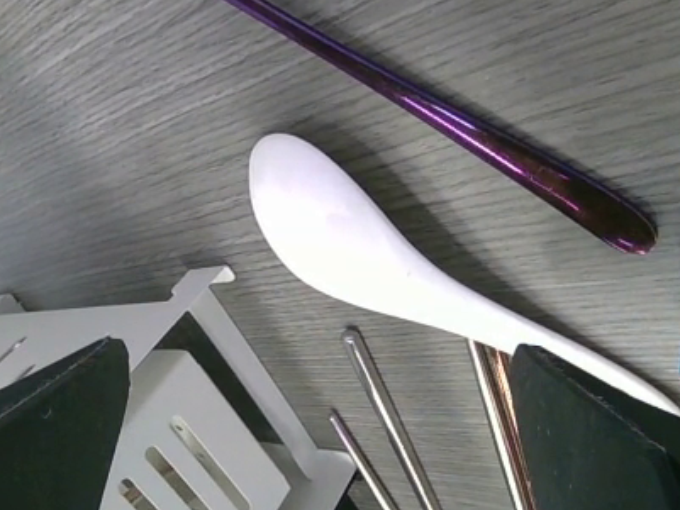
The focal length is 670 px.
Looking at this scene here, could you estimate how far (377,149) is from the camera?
17.0cm

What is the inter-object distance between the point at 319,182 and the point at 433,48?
0.144ft

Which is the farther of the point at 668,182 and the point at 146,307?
the point at 146,307

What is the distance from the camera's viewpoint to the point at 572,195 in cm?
14.8

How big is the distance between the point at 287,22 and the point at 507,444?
0.478ft

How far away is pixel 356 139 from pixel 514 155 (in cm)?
4.1

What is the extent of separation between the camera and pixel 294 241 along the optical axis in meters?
0.182

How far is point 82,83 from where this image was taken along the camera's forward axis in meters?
0.207

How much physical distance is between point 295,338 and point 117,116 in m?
0.096

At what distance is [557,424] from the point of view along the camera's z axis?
119 millimetres

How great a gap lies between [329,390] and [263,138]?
109mm

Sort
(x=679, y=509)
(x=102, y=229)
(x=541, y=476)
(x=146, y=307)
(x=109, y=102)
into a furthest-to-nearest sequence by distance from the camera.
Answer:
(x=102, y=229) > (x=146, y=307) > (x=109, y=102) > (x=541, y=476) > (x=679, y=509)

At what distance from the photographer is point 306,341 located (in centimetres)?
23.8

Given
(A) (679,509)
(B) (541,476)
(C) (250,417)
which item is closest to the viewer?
(A) (679,509)

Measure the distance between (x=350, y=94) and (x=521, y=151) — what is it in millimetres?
44

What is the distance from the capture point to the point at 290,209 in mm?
177

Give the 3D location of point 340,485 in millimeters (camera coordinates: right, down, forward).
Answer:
(0, 95, 270)

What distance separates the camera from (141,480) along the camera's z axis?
0.207 m

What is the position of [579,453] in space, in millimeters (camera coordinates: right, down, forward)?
(39, 32, 108)

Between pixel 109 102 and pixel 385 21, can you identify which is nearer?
pixel 385 21

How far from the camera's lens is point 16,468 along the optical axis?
95 millimetres

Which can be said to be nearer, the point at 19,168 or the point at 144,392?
the point at 144,392

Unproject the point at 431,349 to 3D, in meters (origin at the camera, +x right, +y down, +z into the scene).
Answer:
(0.029, 0.030, 0.208)
